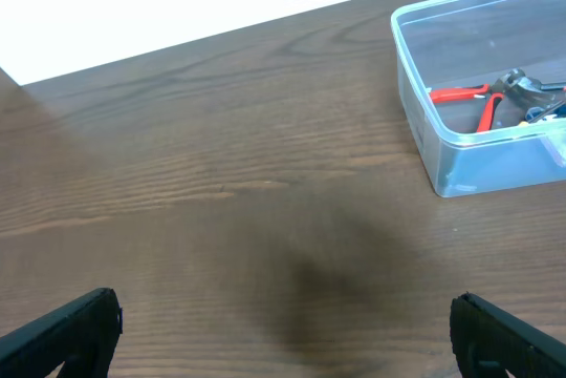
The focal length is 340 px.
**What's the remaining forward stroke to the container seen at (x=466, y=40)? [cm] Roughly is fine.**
34 cm

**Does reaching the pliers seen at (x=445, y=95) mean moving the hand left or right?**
Right

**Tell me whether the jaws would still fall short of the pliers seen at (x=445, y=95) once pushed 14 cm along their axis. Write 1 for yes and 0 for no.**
1

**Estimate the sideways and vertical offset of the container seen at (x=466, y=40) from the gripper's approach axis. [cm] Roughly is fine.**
Right 20 cm, then up 6 cm

